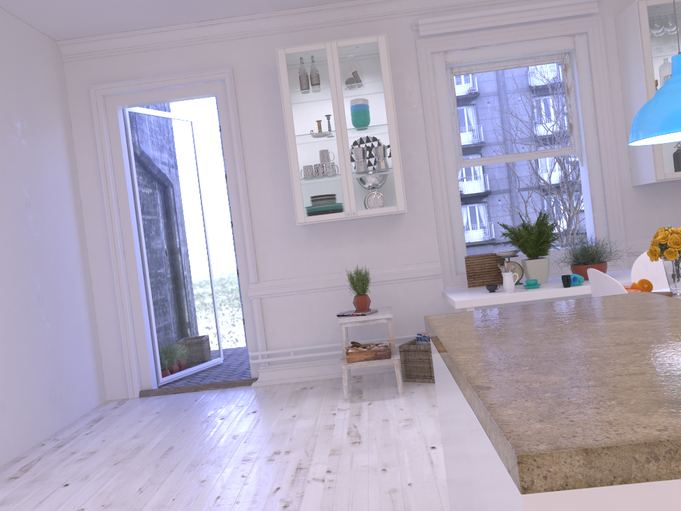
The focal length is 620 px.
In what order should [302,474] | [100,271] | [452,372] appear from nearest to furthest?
[452,372] < [302,474] < [100,271]

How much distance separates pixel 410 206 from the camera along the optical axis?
4926mm

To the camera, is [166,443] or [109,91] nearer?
[166,443]

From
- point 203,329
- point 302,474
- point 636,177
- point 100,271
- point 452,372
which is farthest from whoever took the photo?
point 203,329

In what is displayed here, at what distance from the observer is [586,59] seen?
4.86 m

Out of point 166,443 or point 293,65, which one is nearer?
point 166,443

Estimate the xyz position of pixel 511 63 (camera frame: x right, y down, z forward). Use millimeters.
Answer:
(1380, -1555, 4982)

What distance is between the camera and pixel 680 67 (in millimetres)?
3067

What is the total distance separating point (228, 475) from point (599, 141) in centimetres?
372

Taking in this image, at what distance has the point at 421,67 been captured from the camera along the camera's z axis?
4875 mm

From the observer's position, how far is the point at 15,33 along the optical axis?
4351 millimetres

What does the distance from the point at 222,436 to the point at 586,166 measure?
11.2ft

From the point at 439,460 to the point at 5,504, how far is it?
2.13 meters

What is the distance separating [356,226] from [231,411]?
1718 mm

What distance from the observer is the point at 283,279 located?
499 centimetres

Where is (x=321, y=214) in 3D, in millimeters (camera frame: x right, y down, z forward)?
(-139, -304, 4566)

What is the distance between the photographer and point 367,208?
455 cm

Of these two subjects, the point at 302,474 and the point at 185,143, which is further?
the point at 185,143

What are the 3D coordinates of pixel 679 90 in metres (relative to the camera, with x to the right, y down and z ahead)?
(1.64, -0.80, 2.97)

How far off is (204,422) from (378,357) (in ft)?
4.03

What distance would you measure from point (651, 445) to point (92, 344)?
4.90m

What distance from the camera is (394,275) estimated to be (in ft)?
16.2

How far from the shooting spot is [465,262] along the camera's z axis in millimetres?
4609
